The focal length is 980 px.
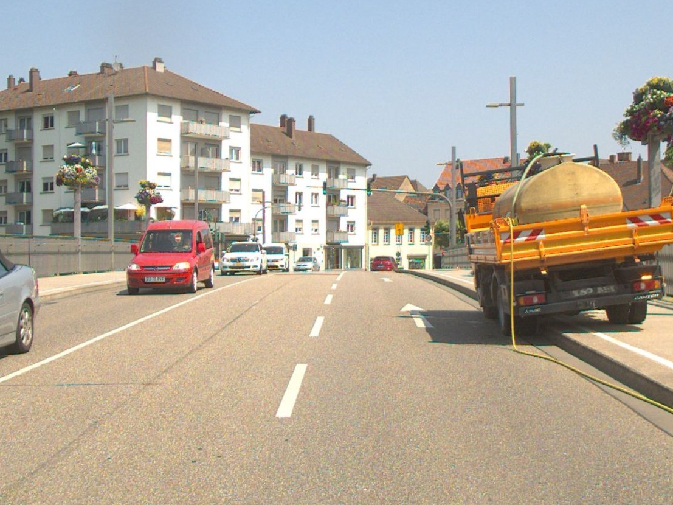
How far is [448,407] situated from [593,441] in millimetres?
1479

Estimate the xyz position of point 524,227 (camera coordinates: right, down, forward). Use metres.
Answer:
(2.43, -0.31, 12.77)

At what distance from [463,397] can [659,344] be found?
365cm

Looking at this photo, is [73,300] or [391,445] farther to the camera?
[73,300]

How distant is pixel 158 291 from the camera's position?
2407 cm

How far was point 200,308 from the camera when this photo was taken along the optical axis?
1866 centimetres

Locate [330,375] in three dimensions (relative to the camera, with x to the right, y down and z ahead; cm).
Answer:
(-6, 120, 1004)

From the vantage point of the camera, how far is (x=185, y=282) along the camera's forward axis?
23587 millimetres

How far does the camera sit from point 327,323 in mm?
15510

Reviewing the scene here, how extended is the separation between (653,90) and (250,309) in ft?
28.7

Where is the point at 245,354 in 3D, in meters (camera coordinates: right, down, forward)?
(-1.08, 1.15, 11.63)

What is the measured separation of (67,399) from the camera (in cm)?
859

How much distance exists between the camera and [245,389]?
912 centimetres

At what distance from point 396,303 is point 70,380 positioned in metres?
10.8

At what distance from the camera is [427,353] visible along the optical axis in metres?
11.9

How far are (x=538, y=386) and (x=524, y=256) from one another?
139 inches

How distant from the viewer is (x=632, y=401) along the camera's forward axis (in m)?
8.76

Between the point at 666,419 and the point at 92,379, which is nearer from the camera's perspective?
the point at 666,419

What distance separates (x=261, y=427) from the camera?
23.9 feet

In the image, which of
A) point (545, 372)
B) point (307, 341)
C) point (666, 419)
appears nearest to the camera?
point (666, 419)

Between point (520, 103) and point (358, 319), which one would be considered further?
point (520, 103)

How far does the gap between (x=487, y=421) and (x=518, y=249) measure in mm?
5446

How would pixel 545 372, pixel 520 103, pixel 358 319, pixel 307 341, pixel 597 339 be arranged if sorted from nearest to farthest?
pixel 545 372 → pixel 597 339 → pixel 307 341 → pixel 358 319 → pixel 520 103
